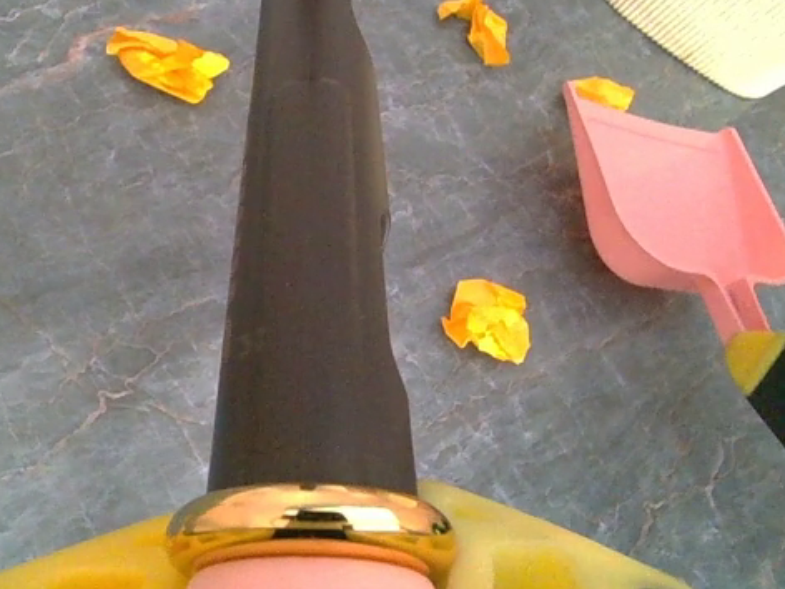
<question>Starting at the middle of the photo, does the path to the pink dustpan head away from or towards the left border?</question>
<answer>away from</answer>
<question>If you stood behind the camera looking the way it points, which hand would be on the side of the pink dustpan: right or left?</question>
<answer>right</answer>
